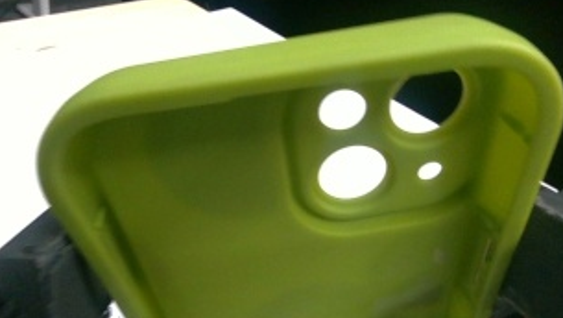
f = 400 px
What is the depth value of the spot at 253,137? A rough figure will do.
Roughly 7 cm from the viewpoint.
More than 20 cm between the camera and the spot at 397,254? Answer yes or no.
No.
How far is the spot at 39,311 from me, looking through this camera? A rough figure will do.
About 6 cm from the camera.
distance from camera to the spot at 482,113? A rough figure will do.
7 cm, roughly.
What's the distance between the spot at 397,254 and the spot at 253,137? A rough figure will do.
They're about 4 cm apart.
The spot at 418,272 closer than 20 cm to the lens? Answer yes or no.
Yes.
